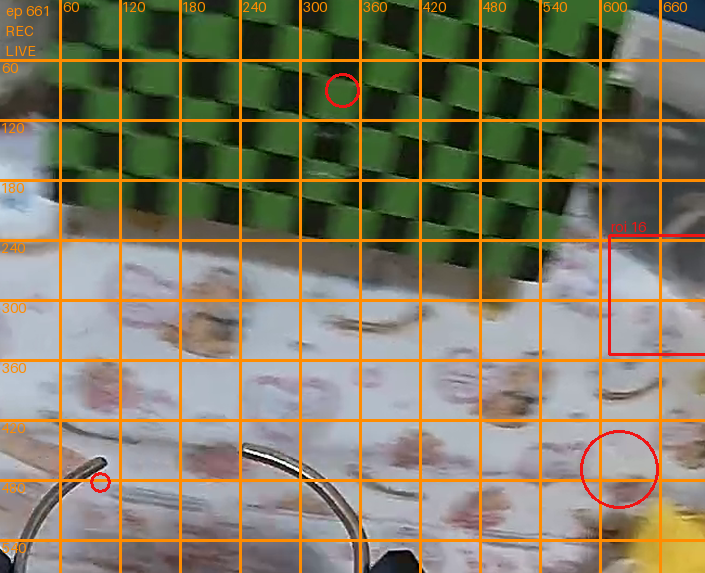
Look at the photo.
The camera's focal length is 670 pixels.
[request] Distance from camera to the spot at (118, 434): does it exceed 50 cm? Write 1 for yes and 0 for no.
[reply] 0
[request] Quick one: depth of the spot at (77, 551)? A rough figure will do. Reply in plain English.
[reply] The spot at (77, 551) sits about 23 cm away.
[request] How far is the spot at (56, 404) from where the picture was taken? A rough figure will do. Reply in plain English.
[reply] Roughly 25 cm from the viewpoint.
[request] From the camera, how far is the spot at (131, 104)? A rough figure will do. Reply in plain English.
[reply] The camera is 19 cm from the spot at (131, 104).
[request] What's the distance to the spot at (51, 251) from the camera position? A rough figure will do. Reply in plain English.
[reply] About 22 cm from the camera.
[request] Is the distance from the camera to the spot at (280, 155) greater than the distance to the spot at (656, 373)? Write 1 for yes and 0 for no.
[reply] 0
